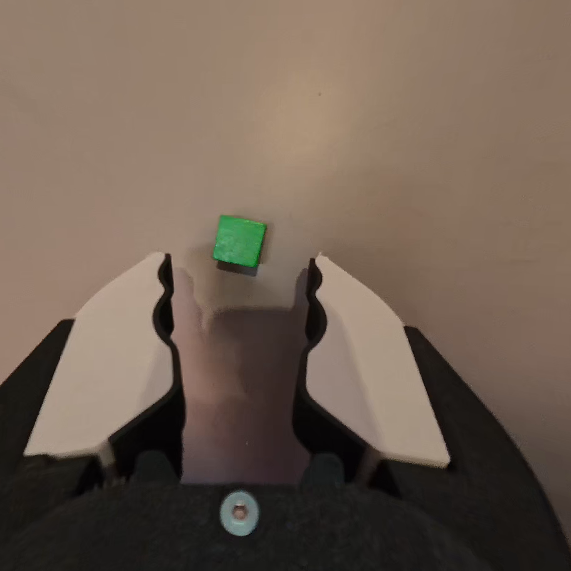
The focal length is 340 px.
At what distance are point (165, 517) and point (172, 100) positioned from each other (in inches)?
6.52

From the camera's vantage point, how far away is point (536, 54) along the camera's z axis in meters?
0.156

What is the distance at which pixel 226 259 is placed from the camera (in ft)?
0.477

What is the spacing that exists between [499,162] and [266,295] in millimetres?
120

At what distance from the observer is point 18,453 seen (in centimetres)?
5.4

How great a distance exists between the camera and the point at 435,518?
57mm

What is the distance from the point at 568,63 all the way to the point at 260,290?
0.163m

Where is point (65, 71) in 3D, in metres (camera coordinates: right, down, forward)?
(-0.108, -0.103, 0.148)

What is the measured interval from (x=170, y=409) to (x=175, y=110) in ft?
0.465

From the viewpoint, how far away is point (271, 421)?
178 millimetres

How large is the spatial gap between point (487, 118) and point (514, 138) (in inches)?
0.57

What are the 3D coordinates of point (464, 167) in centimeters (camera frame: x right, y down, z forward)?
(7.8, -5.3, 16.2)

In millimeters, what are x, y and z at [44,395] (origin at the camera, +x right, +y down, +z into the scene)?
(-51, 23, 64)

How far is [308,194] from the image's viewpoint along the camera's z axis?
0.162 m

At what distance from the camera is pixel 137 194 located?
0.520 ft

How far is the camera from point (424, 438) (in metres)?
0.068

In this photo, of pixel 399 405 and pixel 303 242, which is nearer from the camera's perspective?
pixel 399 405

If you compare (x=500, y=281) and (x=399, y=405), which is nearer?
(x=399, y=405)

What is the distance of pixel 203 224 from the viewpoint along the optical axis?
0.162m
